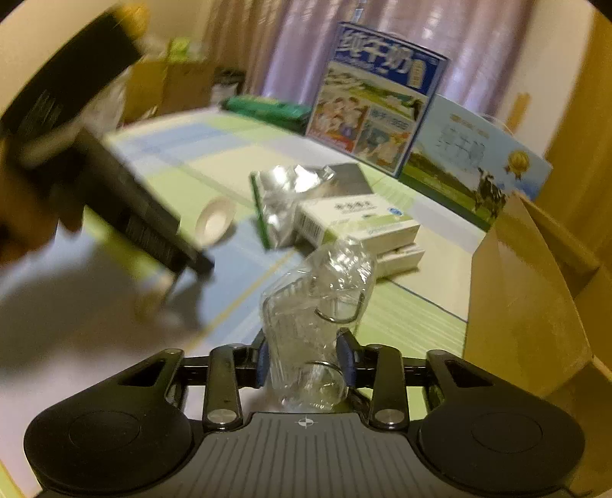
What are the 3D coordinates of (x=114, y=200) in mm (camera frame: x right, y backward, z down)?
(-86, -106, -29)

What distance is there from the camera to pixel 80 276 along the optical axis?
0.179 metres

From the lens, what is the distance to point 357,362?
0.313 feet

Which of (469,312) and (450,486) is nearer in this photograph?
(450,486)

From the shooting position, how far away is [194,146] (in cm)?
40.8

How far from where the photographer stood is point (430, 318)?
0.266 metres

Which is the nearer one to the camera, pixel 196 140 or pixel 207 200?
pixel 207 200

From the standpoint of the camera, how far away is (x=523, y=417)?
45 mm

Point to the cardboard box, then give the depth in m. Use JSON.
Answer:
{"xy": [528, 306], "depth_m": 0.159}

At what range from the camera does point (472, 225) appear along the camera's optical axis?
498mm

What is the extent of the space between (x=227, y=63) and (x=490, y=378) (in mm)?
2002

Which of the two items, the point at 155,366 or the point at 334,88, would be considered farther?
the point at 334,88

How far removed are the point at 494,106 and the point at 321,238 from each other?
138.2 centimetres

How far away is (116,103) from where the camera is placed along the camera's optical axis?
32.49 inches

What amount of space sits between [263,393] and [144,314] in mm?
100

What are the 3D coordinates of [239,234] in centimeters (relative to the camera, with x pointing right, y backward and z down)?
(-6.5, -28.0, -3.0)

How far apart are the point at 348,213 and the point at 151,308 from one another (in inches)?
7.50

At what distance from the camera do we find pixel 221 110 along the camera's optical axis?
0.588 meters
